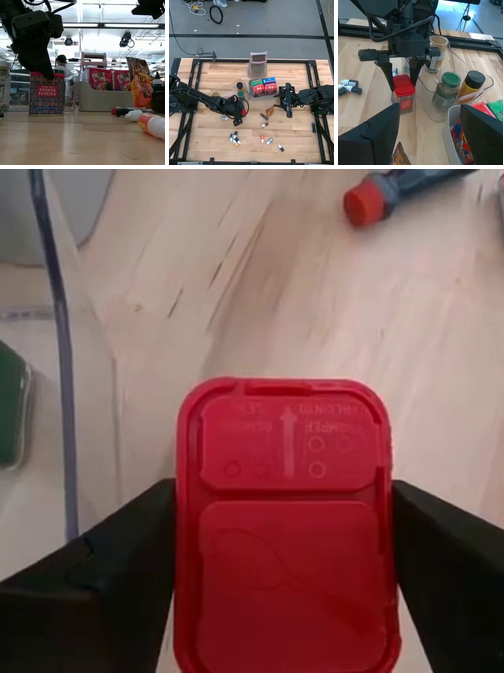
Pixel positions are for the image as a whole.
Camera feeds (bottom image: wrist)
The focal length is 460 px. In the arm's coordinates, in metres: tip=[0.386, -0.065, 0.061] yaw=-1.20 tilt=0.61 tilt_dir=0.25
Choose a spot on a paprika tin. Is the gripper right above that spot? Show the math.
Paprika tin: at (283, 524)
Going straight down, the gripper lands at: (284, 504)
Offset right in the picture: about -0.003 m
Offset up in the picture: about -0.005 m
Picture right, in the arm's axes = (cos(yaw), sin(yaw)) = (cos(-1.20), sin(-1.20)) = (0.362, -0.932)
Picture up, in the arm's axes = (-sin(yaw), cos(yaw)) = (0.932, 0.362)
Move = offset right * picture right + offset up * picture up = -0.003 * (0.362, -0.932) + (-0.005) * (0.932, 0.362) = (-0.006, 0.001) m
Goal = tip + move = (0.386, -0.065) + (-0.006, 0.001) = (0.380, -0.064) m
Distance to move = sqrt((-0.006)^2 + 0.001^2) = 0.006 m
Lined up (within 0.02 m)? 0.006 < 0.02, so yes
